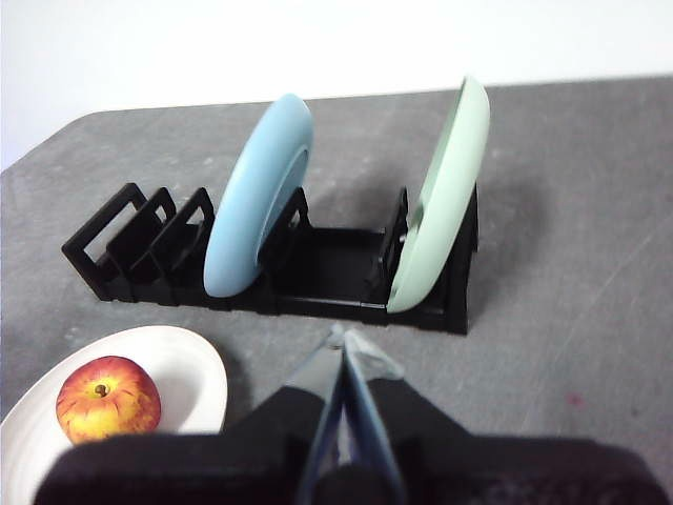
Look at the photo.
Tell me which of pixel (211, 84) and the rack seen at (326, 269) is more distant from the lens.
Looks like pixel (211, 84).
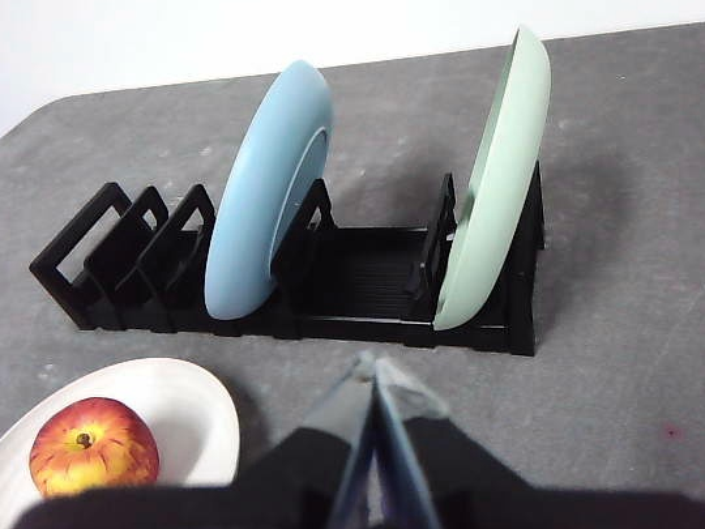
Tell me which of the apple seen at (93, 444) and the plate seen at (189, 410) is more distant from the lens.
Looks like the plate.
